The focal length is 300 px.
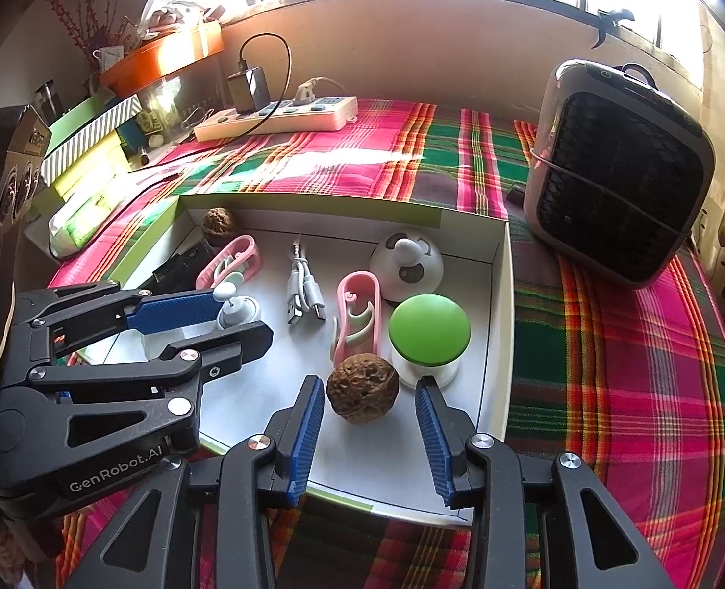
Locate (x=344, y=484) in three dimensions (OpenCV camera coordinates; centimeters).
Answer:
(-0.8, 8.0, 10.9)

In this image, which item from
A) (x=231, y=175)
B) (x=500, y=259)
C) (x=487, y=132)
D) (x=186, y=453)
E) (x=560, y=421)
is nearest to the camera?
(x=186, y=453)

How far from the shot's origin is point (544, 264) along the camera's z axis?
0.566ft

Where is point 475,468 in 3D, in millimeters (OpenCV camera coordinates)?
(31, 48, 69)

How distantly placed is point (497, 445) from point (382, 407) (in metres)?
0.052

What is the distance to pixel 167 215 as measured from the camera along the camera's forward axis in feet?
0.642

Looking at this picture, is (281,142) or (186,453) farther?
(281,142)

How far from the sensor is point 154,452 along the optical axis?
6.1 cm

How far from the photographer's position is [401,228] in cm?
17.3

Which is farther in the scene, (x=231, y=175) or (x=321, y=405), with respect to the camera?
(x=231, y=175)

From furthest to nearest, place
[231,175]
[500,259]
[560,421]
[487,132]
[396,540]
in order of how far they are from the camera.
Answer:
1. [487,132]
2. [231,175]
3. [500,259]
4. [560,421]
5. [396,540]

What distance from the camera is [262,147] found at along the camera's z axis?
1.043 ft

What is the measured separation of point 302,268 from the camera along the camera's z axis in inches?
6.45

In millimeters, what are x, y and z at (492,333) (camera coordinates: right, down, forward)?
(65, 19, 139)

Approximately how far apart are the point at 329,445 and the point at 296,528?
4.3 cm

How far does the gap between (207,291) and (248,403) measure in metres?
0.064

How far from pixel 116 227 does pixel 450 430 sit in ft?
1.276

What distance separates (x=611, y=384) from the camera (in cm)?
11.9

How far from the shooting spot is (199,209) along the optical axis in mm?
210

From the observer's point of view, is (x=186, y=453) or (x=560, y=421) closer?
(x=186, y=453)

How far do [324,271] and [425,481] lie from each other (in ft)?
0.419

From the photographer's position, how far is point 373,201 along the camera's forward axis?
0.165 m

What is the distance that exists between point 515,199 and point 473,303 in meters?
0.118
